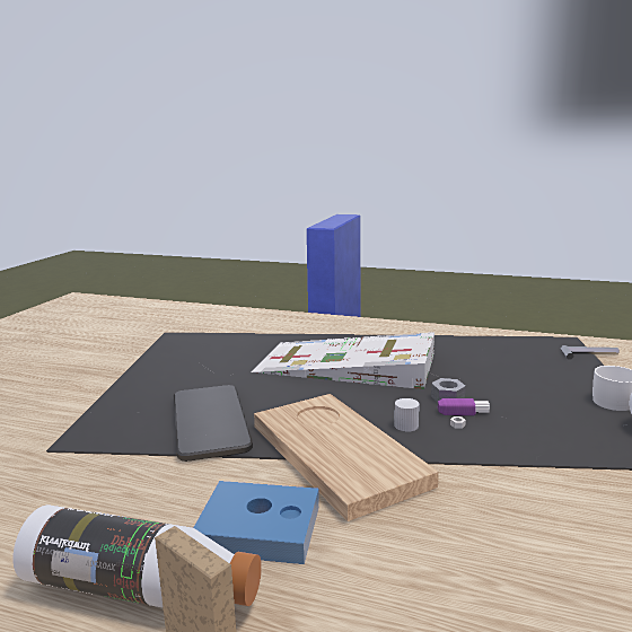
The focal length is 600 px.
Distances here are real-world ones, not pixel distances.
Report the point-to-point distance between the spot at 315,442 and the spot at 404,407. 101 millimetres.
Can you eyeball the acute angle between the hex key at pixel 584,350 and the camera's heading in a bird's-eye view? 83 deg.
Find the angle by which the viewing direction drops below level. 18 deg.
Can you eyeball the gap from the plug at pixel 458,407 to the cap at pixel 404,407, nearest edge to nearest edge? 32 millimetres.
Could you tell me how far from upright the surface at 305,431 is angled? 88 deg.
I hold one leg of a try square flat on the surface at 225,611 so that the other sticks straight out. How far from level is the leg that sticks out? 0 deg.
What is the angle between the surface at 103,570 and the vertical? 21 deg.
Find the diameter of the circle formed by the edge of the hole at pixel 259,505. 20 millimetres.
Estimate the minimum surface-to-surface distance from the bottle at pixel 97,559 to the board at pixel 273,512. 17 millimetres.
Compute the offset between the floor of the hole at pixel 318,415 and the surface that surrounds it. 3 millimetres.
